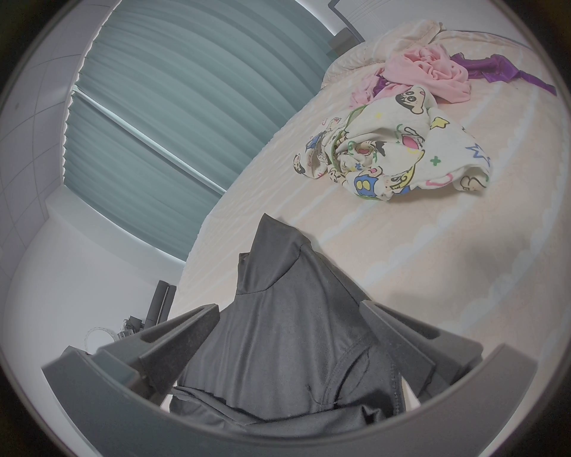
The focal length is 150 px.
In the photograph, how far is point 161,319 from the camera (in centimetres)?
145.6

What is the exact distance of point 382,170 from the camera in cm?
14.5

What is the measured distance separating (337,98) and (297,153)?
1.352ft

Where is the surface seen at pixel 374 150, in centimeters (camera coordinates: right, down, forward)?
(11.5, -10.2, 16.9)

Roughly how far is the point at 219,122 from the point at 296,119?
0.817 m

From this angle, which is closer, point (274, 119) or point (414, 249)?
point (414, 249)

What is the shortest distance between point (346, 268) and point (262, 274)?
0.139m

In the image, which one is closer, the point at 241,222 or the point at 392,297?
the point at 392,297

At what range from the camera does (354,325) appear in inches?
4.33

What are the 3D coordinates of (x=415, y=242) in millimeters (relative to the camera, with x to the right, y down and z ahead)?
(120, 13, 115)

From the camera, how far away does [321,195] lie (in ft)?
0.833

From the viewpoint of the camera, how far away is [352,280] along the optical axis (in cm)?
14.6

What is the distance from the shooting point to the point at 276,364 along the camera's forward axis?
135mm

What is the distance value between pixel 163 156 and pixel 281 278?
1772mm

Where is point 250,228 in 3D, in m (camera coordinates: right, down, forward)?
(-0.093, 0.000, 0.412)

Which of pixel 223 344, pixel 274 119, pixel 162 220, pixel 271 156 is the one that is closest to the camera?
pixel 223 344

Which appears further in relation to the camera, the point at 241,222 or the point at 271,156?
the point at 271,156

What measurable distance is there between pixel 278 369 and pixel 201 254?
76.5 cm

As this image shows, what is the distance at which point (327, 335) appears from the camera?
0.121 meters

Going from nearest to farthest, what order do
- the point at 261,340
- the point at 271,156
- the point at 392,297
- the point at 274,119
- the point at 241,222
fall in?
the point at 392,297, the point at 261,340, the point at 241,222, the point at 271,156, the point at 274,119

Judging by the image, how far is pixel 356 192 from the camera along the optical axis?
183mm

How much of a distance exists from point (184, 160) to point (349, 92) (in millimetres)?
1517

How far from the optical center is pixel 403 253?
0.393ft
